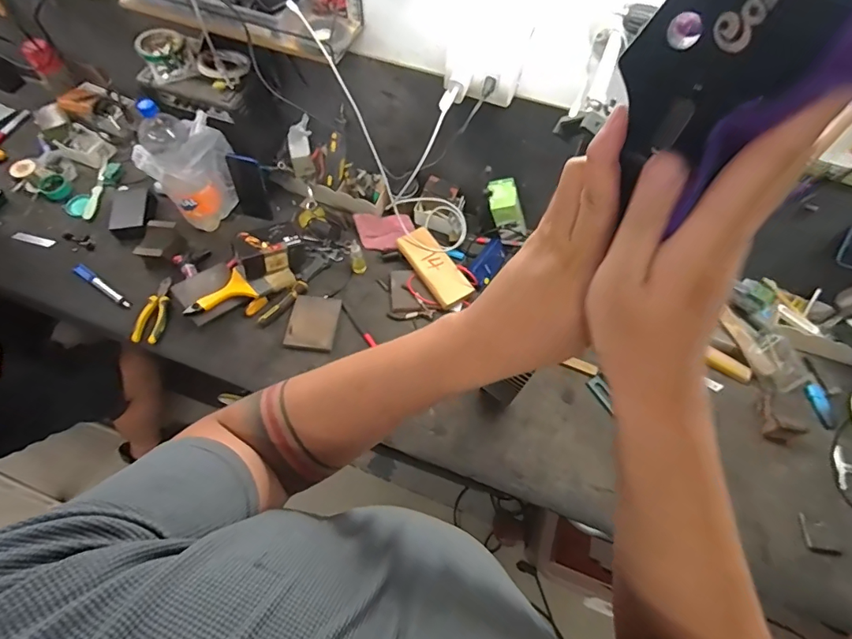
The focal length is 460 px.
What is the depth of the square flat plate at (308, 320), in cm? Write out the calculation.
Edge pixels: (318, 296), (306, 350)
Actual size parallel to the image plane ≈ 11.6 cm
Apparent size = √((318 − 306)² + (350 − 296)²) = 55 px
Depth = focal length × actual size / apparent size = 460 × 11.6 / 55 = 97.0 cm
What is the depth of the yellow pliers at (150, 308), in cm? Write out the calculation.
Edge pixels: (169, 277), (146, 343)
Actual size parallel to the image plane ≈ 14.7 cm
Apparent size = √((169 − 146)² + (343 − 277)²) = 70 px
Depth = focal length × actual size / apparent size = 460 × 14.7 / 70 = 96.6 cm
